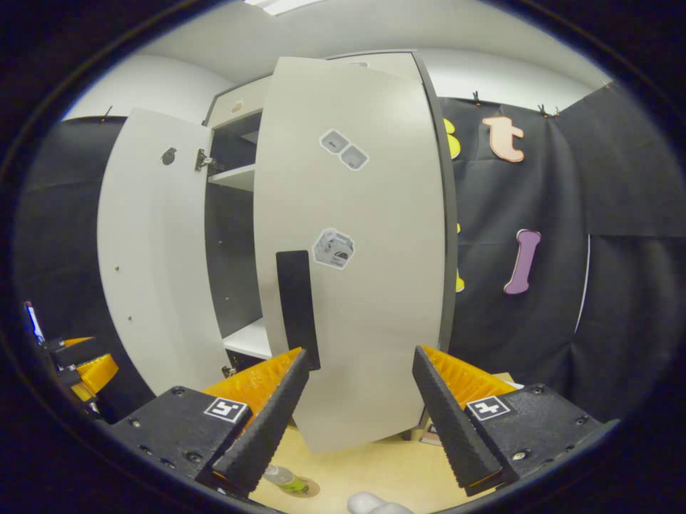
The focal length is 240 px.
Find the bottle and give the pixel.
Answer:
(283, 477)

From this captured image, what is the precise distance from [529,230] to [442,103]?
744mm

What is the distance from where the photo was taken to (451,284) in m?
0.311

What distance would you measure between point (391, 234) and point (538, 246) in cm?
81.8

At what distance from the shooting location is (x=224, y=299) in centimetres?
50.5

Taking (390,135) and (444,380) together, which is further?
(390,135)

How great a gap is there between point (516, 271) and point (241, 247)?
0.982 metres

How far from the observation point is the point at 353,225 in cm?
28.7

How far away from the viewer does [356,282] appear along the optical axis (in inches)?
11.72

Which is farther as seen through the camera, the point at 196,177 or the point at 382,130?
the point at 196,177

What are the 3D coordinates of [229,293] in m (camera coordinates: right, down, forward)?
(-0.289, 0.102, 0.527)

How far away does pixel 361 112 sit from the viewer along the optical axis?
0.266 m

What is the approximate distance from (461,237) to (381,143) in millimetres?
660

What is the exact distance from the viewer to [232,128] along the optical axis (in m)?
0.429

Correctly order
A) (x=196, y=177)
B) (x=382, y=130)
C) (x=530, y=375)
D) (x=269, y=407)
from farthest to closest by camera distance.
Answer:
(x=530, y=375), (x=196, y=177), (x=382, y=130), (x=269, y=407)

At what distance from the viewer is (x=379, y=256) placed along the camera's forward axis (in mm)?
298

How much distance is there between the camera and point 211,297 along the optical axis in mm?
458

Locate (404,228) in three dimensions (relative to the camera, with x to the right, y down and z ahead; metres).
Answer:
(0.082, -0.044, 0.298)
